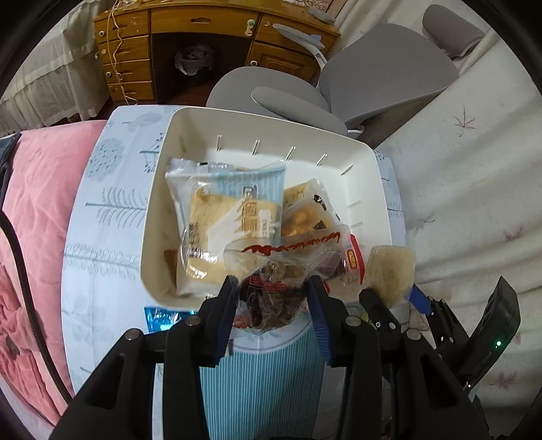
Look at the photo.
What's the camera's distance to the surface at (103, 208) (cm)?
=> 24.5 cm
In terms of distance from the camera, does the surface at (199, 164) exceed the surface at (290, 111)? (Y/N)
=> N
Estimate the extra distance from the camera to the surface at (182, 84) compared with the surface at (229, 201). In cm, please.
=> 83.7 cm
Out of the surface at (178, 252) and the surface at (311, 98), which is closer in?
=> the surface at (178, 252)
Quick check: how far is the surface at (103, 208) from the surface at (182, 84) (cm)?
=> 128.9 cm
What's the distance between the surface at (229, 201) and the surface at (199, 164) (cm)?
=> 5.7 cm
